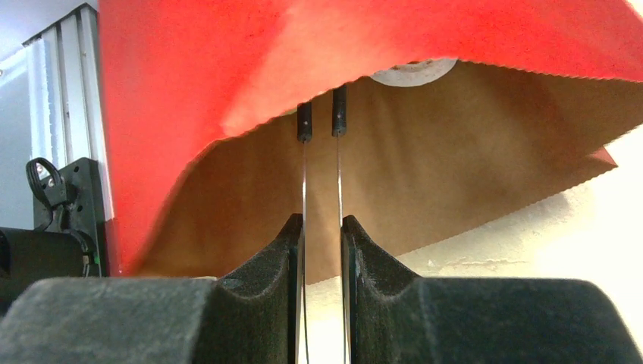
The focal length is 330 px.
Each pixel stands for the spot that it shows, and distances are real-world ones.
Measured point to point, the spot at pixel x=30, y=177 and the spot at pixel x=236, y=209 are 18.7 centimeters apart.
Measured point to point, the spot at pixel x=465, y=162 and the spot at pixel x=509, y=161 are 2.5 centimeters apart.
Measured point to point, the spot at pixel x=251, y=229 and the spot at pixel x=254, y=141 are 6.9 centimeters apart.
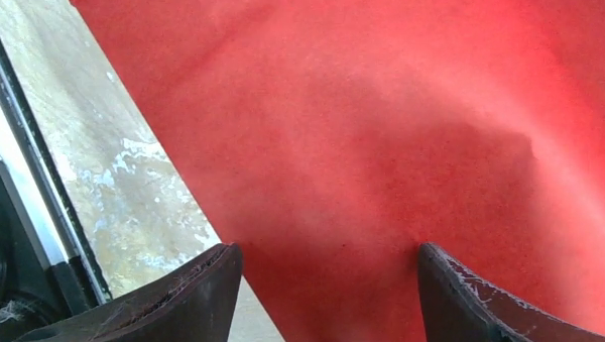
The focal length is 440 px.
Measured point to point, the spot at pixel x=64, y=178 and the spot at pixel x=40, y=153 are 1.7 centimeters apart.
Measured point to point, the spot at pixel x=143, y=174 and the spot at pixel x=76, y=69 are 6.8 centimeters apart.
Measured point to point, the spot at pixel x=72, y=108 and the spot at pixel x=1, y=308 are 10.7 centimeters apart.
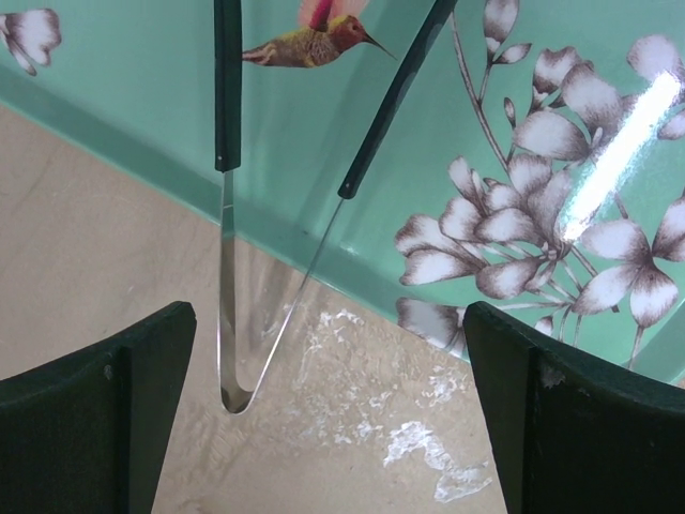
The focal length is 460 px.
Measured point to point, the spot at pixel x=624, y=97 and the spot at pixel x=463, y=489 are 20.5 centimeters apart.
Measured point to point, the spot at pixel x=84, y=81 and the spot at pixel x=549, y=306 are 23.5 centimeters apart.
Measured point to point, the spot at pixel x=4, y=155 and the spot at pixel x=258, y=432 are 19.0 centimeters apart.
